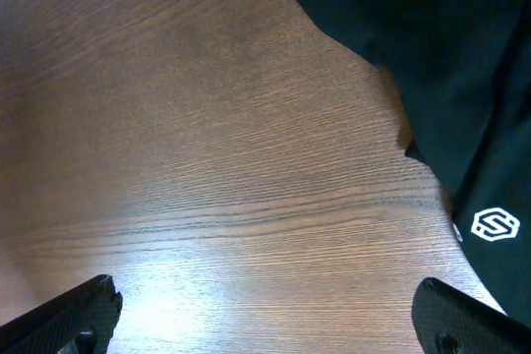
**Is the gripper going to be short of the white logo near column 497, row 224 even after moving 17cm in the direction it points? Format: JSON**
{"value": false}

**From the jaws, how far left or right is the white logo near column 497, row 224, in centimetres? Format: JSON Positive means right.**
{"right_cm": 13.2}

